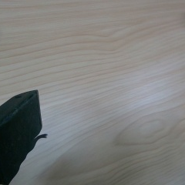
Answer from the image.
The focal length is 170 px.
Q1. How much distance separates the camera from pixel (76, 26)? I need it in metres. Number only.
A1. 0.209

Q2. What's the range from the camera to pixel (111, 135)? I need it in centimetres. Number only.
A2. 12.8

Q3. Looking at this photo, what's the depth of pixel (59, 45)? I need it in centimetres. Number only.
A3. 18.7

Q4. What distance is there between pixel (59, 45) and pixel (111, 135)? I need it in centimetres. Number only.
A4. 11.5

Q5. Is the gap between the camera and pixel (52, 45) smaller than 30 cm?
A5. Yep.

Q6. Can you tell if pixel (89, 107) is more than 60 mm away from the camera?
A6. Yep.

